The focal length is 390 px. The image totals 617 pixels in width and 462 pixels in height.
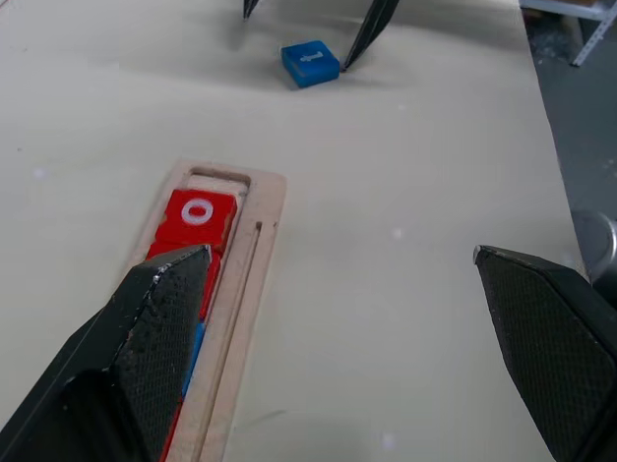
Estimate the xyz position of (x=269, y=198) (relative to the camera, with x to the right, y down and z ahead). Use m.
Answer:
(-0.019, -0.016, 0.192)

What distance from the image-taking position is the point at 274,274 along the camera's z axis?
0.174m

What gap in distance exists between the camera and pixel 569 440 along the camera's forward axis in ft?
0.213

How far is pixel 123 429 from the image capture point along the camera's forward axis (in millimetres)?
61

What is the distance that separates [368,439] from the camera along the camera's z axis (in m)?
0.142

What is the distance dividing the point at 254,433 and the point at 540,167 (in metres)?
0.209

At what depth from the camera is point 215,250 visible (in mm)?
173

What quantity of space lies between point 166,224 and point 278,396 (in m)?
0.090

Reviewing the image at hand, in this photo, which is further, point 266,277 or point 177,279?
point 266,277

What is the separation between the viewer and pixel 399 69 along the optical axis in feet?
0.843

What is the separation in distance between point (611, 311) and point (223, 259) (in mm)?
143

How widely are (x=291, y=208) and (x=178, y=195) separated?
5.4 cm

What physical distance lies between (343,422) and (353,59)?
0.698 feet

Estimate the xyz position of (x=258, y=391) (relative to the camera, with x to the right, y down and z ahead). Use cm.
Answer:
(-1.9, 6.2, 14.8)

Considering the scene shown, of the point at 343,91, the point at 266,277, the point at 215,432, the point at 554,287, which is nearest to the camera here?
the point at 554,287

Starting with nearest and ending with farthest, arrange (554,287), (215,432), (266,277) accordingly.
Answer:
(554,287) → (215,432) → (266,277)

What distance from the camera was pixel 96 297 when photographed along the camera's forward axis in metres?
0.161

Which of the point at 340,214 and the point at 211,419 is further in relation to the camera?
the point at 340,214

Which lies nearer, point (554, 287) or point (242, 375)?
point (554, 287)

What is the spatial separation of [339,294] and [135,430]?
11.8 centimetres

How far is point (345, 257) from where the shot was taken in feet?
0.596

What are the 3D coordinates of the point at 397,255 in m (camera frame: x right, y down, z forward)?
(0.042, 0.011, 0.184)

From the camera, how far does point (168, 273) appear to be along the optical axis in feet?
0.246
